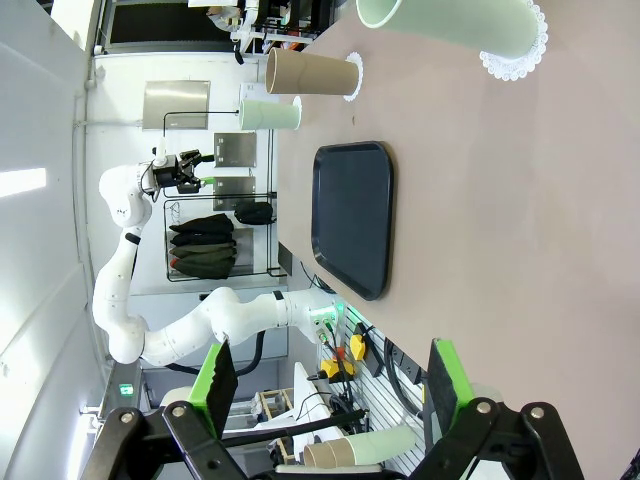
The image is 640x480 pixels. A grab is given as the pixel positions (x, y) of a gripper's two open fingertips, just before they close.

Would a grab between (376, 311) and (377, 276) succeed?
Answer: Yes

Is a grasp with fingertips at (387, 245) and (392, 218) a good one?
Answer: No

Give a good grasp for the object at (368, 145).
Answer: [[370, 304], [371, 284]]

